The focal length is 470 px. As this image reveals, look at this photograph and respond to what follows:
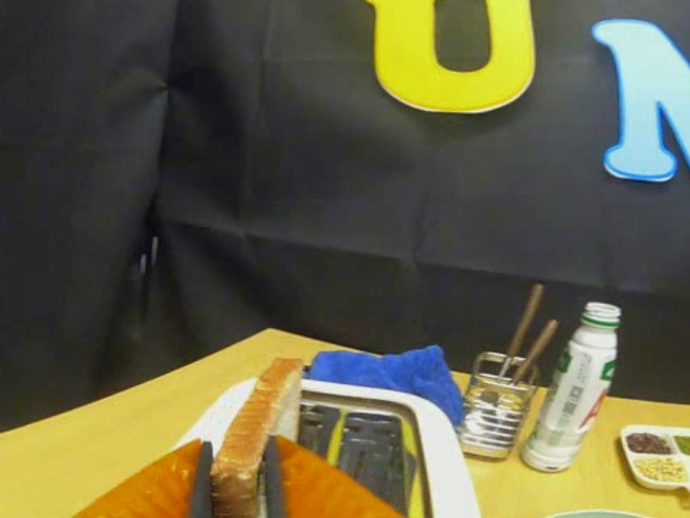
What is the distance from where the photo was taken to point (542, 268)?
66.5 centimetres

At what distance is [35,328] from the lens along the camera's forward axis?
72.0 centimetres

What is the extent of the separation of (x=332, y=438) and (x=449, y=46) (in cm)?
74.0

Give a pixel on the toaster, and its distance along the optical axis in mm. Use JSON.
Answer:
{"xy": [384, 448], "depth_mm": 196}

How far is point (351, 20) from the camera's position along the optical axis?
0.779 m

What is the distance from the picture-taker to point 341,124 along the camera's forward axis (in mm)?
791

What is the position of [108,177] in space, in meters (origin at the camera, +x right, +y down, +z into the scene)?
(-0.457, -0.186, 0.827)

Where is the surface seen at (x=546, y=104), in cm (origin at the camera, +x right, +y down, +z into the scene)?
(32.6, -26.8, 65.2)

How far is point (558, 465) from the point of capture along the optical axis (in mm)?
415

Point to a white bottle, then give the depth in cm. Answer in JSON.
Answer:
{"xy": [577, 397], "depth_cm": 40.4}

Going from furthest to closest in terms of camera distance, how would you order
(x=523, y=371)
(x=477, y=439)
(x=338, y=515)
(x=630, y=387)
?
(x=630, y=387)
(x=523, y=371)
(x=477, y=439)
(x=338, y=515)

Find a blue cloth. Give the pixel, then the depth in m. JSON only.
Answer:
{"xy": [406, 370], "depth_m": 0.512}

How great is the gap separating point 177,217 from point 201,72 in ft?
1.191

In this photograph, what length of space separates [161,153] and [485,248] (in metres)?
0.700

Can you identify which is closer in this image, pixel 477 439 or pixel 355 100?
pixel 477 439

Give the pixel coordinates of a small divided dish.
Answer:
(674, 455)

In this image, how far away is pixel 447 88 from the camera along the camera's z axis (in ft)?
2.360

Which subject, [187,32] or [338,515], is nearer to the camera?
[338,515]

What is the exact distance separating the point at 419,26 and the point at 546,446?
2.455 ft

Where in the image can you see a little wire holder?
[495, 409]

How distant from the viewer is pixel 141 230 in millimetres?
929

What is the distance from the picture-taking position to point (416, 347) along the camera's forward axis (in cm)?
75.0
